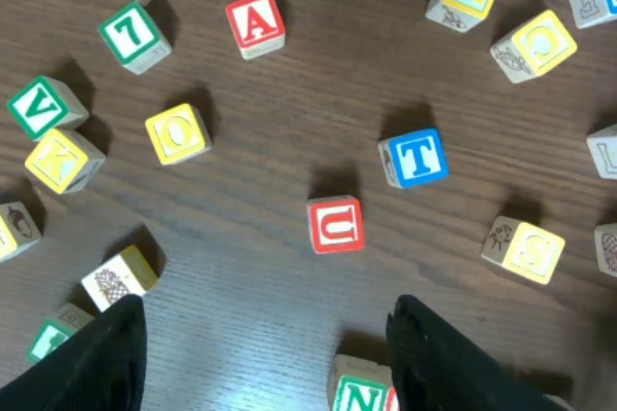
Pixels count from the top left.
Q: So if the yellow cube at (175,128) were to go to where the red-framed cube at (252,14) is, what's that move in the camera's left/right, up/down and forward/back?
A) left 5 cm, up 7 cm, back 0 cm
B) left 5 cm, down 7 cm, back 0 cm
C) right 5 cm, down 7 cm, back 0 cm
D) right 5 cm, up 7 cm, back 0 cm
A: D
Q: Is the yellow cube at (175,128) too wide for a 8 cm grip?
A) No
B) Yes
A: A
